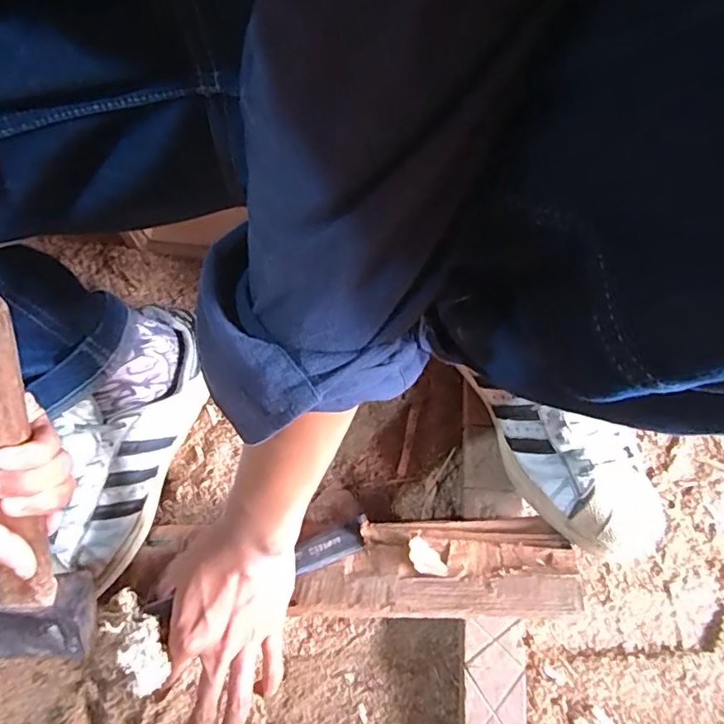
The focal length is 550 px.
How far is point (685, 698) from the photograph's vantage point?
0.47 m

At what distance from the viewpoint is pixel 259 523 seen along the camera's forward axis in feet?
1.17

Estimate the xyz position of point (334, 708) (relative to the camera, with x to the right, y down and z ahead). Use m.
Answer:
(-0.024, 0.301, 0.465)

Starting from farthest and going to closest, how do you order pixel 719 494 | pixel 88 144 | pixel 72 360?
pixel 719 494
pixel 72 360
pixel 88 144

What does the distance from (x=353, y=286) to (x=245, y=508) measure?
205mm

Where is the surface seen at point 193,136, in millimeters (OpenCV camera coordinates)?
(-93, -124, 309)

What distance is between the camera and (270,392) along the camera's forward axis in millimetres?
238

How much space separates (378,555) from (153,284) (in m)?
0.36

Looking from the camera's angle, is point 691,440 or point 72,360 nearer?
point 72,360

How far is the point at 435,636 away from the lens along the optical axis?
19.41 inches

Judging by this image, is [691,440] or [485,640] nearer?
[485,640]

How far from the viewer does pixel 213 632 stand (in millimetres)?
365

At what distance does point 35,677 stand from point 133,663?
22.0 cm

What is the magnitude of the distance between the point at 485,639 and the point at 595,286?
36.9 centimetres

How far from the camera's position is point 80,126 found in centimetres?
29.5

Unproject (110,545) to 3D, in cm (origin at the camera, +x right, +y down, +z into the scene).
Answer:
(-21.2, 15.4, 45.3)

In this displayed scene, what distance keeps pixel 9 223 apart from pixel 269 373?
19.5 cm

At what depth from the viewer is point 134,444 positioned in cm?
46.2

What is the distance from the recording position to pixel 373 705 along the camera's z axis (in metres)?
0.46

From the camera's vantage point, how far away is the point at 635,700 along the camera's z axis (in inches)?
18.44

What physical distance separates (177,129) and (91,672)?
459 mm

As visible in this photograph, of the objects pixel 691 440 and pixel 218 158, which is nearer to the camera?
pixel 218 158

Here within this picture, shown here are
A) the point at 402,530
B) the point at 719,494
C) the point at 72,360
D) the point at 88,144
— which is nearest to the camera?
the point at 88,144
